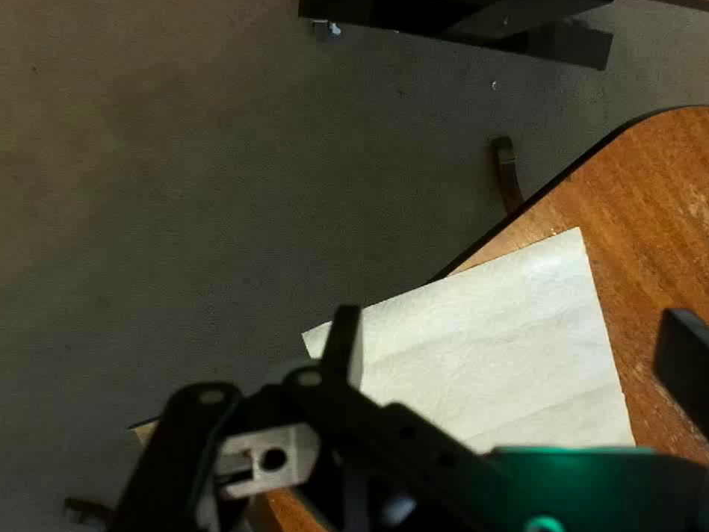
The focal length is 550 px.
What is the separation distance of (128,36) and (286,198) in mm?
448

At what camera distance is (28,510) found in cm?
143.3

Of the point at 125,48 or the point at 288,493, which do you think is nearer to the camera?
the point at 288,493

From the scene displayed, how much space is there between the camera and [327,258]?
1.305 meters

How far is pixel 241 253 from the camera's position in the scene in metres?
1.292

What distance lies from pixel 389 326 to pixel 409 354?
35 mm

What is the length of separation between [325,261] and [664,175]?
2.850 feet

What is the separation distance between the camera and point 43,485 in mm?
1415

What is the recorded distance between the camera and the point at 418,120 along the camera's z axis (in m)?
1.237

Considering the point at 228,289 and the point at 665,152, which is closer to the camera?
the point at 665,152

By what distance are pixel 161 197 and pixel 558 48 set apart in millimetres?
947

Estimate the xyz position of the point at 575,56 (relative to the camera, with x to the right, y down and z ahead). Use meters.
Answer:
(0.504, -0.479, 1.213)

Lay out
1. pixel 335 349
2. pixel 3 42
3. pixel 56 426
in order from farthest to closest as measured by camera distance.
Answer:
pixel 56 426 → pixel 3 42 → pixel 335 349

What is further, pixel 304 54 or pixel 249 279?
pixel 249 279

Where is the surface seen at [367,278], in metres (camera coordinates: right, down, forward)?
(0.034, 0.030, 1.319)

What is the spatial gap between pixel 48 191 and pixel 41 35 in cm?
31.3

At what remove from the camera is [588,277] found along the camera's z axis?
54.1 cm

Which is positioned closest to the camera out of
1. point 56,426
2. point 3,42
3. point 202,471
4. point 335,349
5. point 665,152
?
point 202,471

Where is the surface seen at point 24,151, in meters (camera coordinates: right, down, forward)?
(-0.686, -0.240, 1.218)

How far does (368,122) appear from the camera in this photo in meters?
1.235

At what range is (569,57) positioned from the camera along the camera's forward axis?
1214 mm

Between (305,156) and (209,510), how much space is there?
119.6 cm

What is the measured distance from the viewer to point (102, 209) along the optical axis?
1.254m
